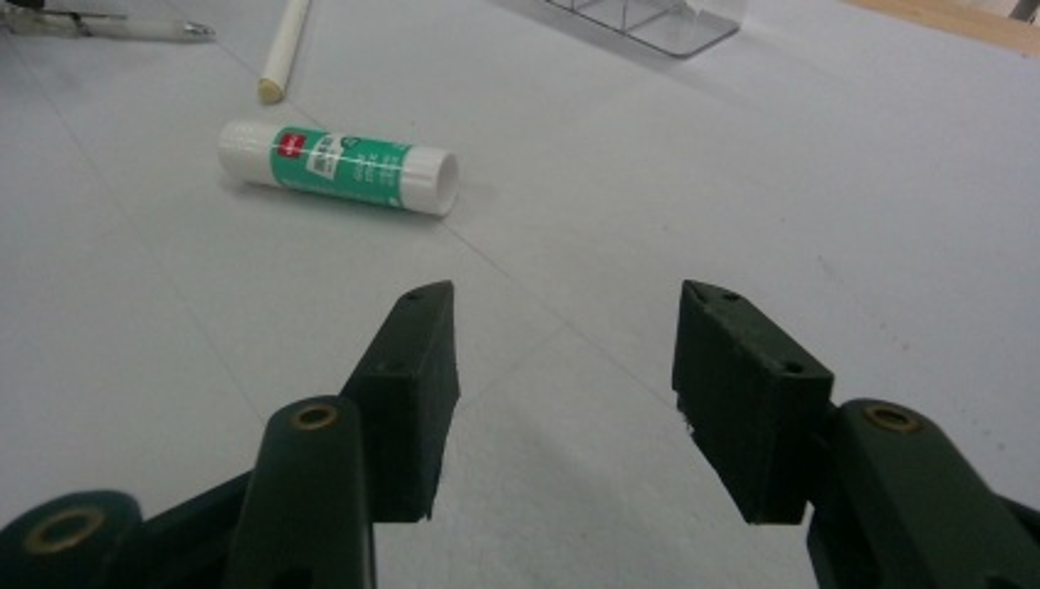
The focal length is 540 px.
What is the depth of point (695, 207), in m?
0.21
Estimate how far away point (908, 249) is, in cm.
19.7
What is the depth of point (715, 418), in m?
0.09
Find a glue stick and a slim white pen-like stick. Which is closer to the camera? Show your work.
Glue stick: at (369, 170), depth ≈ 20.1 cm
Slim white pen-like stick: at (288, 40), depth ≈ 30.1 cm
Compare the depths: 20.1 < 30.1
Closer to the camera: glue stick
